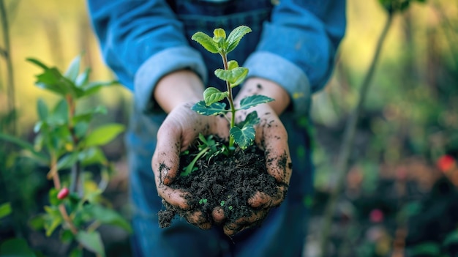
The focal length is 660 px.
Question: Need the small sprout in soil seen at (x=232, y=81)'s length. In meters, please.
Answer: My estimate is 0.137m.

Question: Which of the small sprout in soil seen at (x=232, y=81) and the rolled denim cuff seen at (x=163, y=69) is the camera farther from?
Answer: It would be the rolled denim cuff.

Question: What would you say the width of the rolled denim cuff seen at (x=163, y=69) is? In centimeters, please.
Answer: 10.1cm

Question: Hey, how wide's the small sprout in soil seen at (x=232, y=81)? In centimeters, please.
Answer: I'd estimate 9.1cm.

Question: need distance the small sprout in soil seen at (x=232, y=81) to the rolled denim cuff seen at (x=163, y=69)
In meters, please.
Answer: Just about 0.181m.

